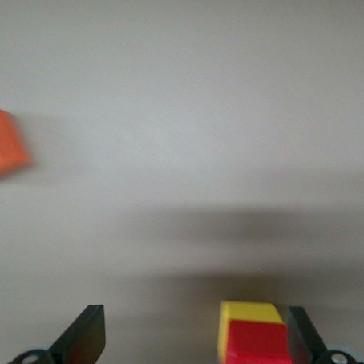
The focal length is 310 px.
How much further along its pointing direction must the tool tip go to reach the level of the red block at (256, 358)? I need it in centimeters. around 4.0 cm
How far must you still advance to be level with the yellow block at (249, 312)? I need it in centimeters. around 10.9 cm
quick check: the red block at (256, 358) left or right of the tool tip right
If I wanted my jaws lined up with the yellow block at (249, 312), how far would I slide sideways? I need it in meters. right by 0.040 m
